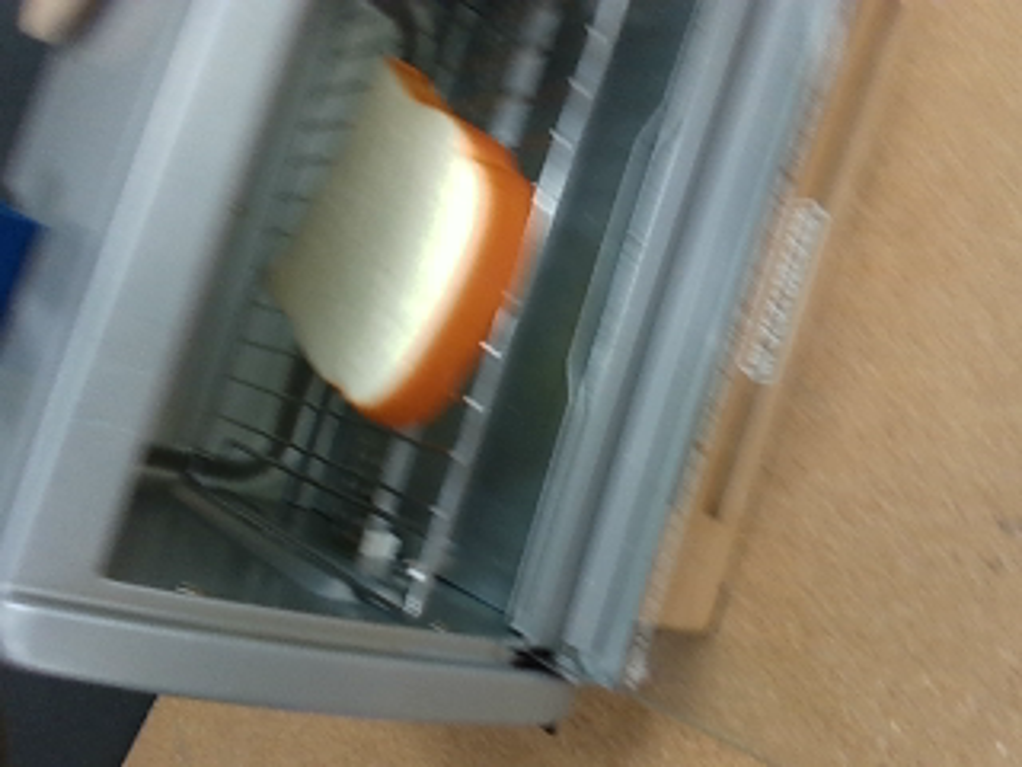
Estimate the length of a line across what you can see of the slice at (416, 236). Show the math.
Actual size ≈ 9.8 cm
Opposite edges: (337, 384), (475, 128)
Size in pixels = √((475 − 337)² + (384 − 128)²) = 291 px
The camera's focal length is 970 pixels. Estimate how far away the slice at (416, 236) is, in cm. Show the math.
Depth = focal length × actual size ÷ size in pixels = 970 × 9.8 ÷ 291 = 32.7 cm
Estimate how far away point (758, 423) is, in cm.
37.7
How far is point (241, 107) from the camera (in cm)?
27.1
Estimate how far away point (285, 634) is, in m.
0.283
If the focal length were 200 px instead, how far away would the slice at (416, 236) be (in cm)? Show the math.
Depth = focal length × actual size ÷ size in pixels = 200 × 9.8 ÷ 291 = 6.7 cm
